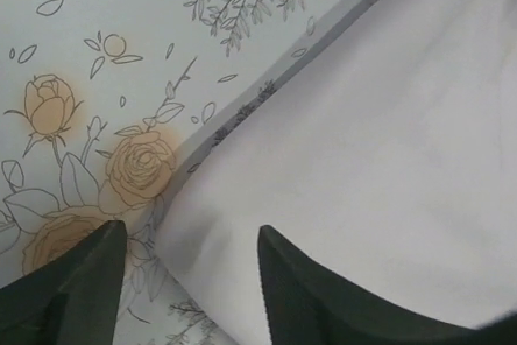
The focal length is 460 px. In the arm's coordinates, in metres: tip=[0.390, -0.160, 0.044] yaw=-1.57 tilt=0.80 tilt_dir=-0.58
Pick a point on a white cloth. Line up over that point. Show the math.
White cloth: pixel (412, 159)
Going straight down, the gripper lands at: (167, 220)
Error right in the image ≈ 0.118 m
Error up in the image ≈ 0.013 m
Image right, in the arm's axes = (cos(yaw), sin(yaw)) = (cos(-1.57), sin(-1.57)) = (0.001, -1.000)
Image up, in the arm's axes = (-sin(yaw), cos(yaw)) = (1.000, 0.001)
Move = error right × image right + error up × image up = 0.118 × (0.001, -1.000) + 0.013 × (1.000, 0.001) = (0.013, -0.118) m
Target = tip + move = (0.390, -0.160) + (0.013, -0.118) = (0.403, -0.278) m
Length of the move = √(0.013² + (-0.118)²) = 0.119 m
Already lined up (within 0.02 m)? 0.119 ≥ 0.02, so no
